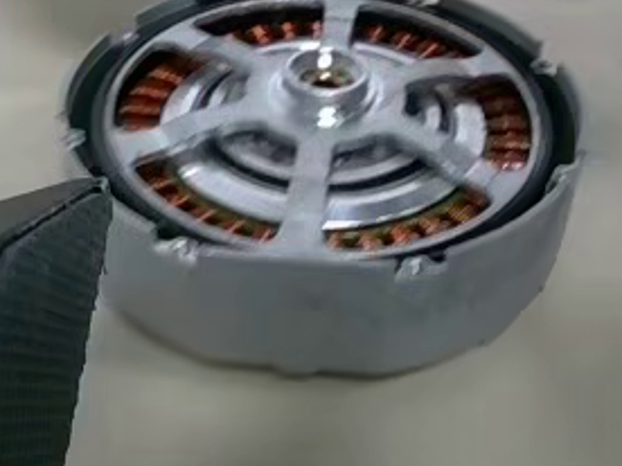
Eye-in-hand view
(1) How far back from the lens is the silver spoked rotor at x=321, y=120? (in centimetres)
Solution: 14.8 centimetres
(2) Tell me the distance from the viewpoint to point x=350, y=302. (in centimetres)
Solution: 12.5 centimetres
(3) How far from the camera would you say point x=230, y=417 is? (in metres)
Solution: 0.136 metres
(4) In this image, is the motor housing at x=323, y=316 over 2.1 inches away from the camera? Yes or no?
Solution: yes
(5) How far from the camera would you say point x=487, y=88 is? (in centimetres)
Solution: 16.1 centimetres
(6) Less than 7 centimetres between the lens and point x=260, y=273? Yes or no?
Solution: no
